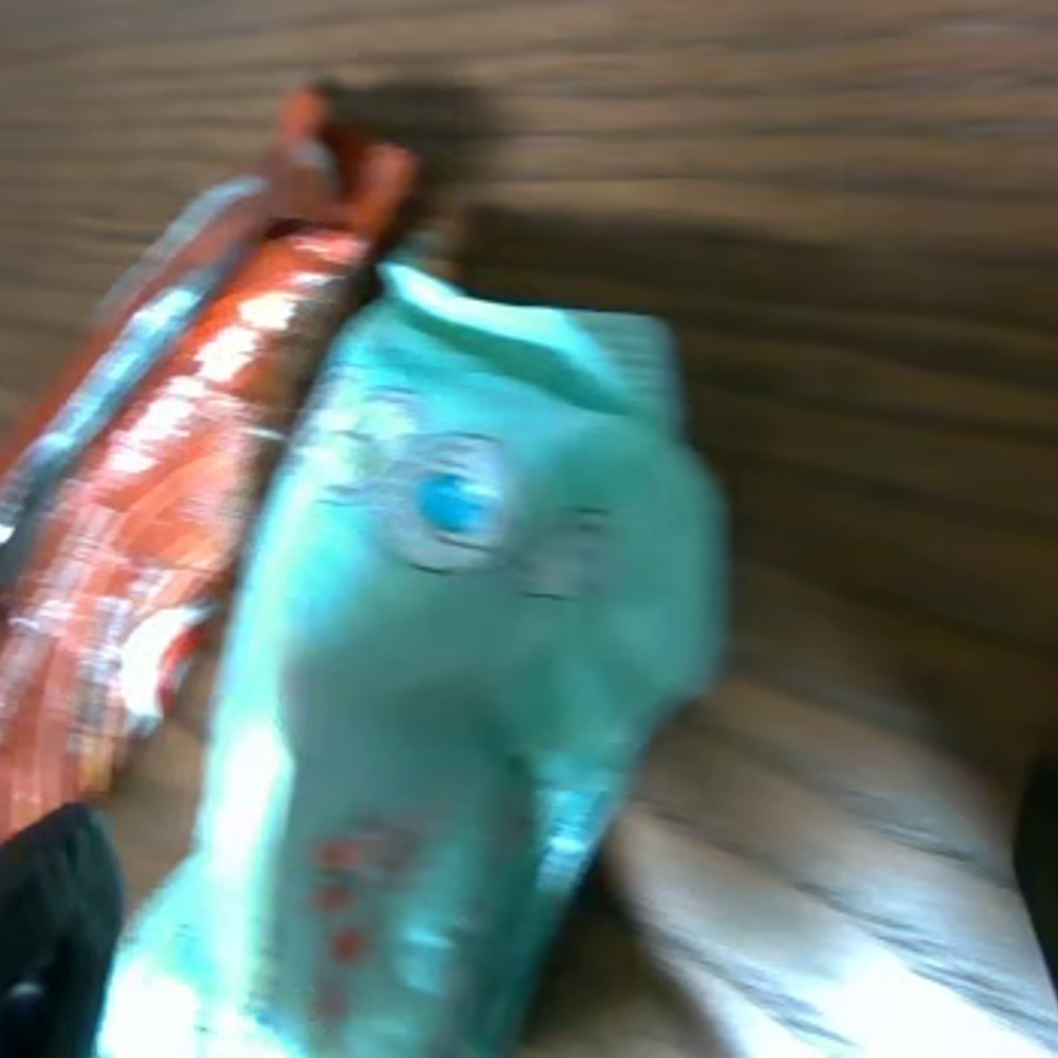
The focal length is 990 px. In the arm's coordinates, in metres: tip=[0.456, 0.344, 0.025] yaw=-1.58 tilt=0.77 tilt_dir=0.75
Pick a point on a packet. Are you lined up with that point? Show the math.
Packet: at (89, 559)
Where the gripper would land if lowered vertically: (674, 818)
Offset right in the image ≈ -0.077 m
Offset up in the image ≈ 0.032 m
Image right, in the arm's axes = (cos(yaw), sin(yaw)) = (cos(-1.58), sin(-1.58)) = (-0.009, -1.000)
Image up, in the arm's axes = (-sin(yaw), cos(yaw)) = (1.000, -0.009)
Move = offset right × image right + offset up × image up = -0.077 × (-0.009, -1.000) + 0.032 × (1.000, -0.009) = (0.033, 0.077) m
New position = tip + move = (0.456, 0.344) + (0.033, 0.077) = (0.489, 0.421) m
Length of the move = √(0.033² + 0.077²) = 0.084 m
Lined up (within 0.02 m)? 0.084 ≥ 0.02, so no
